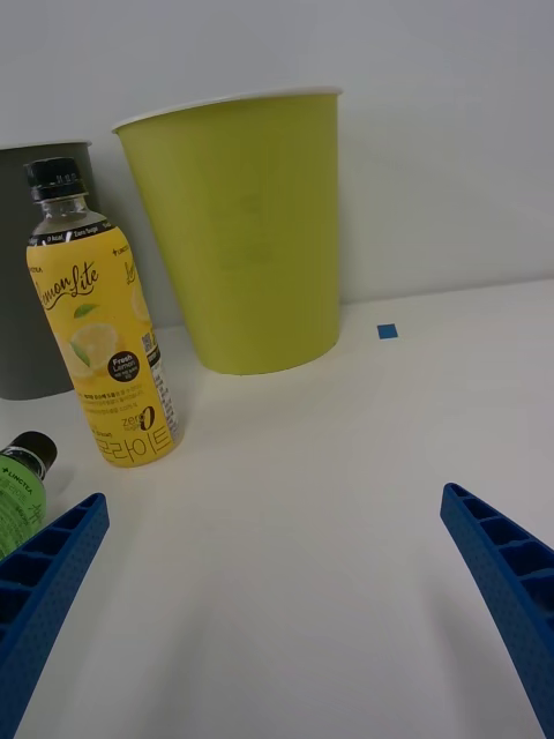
the surface at (182, 275) z distance from camera (centimeters) = 41
the surface at (522, 392) camera depth (centimeters) = 34
the surface at (61, 50) range from camera (centimeters) = 47
direct distance the surface at (182, 275)–the surface at (158, 50) (centimeters) = 25
